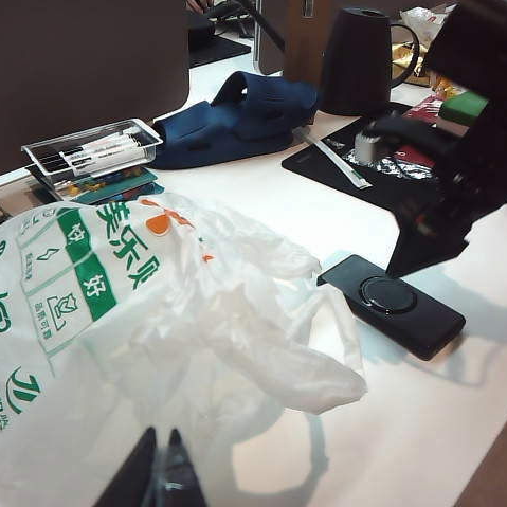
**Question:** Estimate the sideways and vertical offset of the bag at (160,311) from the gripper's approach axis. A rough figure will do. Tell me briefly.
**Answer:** Move 2 centimetres to the left and 8 centimetres down.

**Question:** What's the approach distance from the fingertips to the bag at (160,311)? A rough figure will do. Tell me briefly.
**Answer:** Something like 15 centimetres.

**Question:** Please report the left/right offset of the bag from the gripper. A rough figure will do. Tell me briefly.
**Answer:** It's 2 centimetres to the left.

